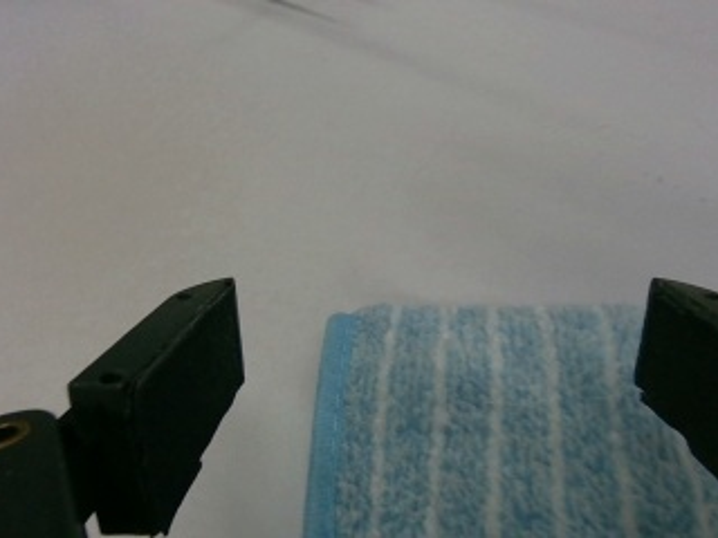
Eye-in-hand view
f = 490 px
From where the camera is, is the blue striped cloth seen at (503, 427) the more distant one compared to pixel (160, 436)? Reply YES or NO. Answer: YES
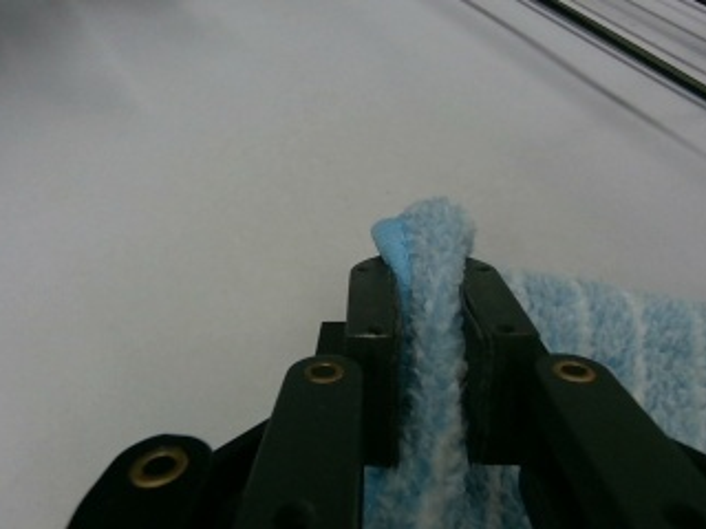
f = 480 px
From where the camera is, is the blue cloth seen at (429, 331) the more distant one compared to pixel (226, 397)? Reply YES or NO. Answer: NO
